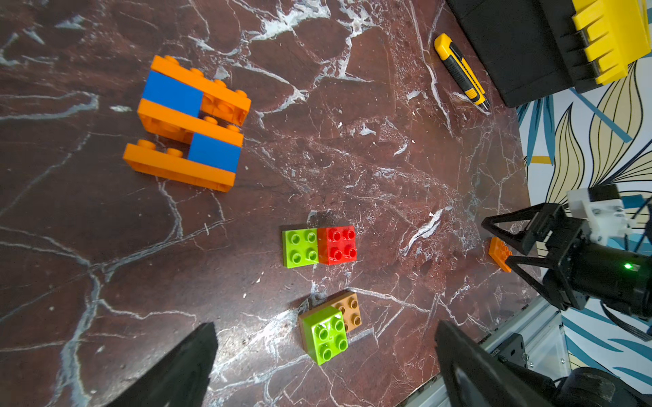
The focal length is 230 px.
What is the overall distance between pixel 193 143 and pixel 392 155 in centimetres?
23.0

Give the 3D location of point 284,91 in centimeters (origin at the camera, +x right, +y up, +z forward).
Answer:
(-4.1, 10.5, 22.9)

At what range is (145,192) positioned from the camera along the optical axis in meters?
0.17

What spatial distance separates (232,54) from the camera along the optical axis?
20.6cm

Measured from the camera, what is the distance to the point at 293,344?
0.690ft

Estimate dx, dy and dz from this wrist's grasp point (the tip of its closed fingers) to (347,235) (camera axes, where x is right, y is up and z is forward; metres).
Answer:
(0.021, 0.022, 0.116)

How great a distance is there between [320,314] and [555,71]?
0.54m

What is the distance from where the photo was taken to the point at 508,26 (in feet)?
1.25

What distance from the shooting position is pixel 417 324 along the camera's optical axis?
0.29 metres

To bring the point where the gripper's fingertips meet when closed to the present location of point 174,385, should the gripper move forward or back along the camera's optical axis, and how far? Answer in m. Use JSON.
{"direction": "back", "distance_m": 0.026}

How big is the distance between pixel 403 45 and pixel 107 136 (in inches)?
14.25

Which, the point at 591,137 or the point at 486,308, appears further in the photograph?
the point at 591,137

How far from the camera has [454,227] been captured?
0.35 metres

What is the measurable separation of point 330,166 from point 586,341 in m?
0.70

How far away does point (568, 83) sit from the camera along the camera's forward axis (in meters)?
0.40

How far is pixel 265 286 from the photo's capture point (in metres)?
0.20

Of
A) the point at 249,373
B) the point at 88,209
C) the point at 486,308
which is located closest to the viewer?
the point at 88,209

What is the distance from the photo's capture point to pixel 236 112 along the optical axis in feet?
0.59

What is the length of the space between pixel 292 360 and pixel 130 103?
9.30 inches

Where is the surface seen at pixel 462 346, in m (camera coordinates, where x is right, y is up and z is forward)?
(0.047, -0.045, 0.077)

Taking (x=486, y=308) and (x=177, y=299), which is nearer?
(x=177, y=299)

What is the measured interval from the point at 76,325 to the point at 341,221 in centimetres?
21.1

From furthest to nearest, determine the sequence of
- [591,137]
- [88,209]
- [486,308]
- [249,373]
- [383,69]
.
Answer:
1. [591,137]
2. [486,308]
3. [383,69]
4. [249,373]
5. [88,209]

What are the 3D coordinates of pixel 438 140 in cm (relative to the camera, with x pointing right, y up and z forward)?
(17.9, 9.1, 35.5)

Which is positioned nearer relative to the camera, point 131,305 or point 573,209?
point 131,305

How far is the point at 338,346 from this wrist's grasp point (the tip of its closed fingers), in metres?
0.12

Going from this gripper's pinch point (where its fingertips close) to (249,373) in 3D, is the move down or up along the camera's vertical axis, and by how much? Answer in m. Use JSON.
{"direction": "down", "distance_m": 0.082}
